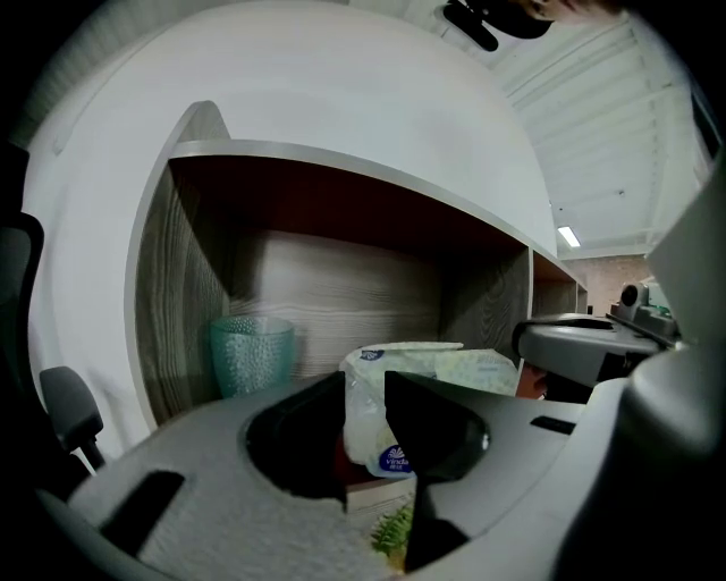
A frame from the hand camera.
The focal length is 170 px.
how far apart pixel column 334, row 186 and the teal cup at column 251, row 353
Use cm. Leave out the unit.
13.8
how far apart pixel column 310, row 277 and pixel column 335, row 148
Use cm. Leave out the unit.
19.6
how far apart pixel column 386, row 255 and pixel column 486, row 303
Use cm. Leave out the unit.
14.6
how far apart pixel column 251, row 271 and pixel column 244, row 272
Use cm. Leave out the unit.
0.9
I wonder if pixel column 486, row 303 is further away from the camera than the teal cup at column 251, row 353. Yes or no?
Yes.
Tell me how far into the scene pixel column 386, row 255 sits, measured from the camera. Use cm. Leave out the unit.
23.5
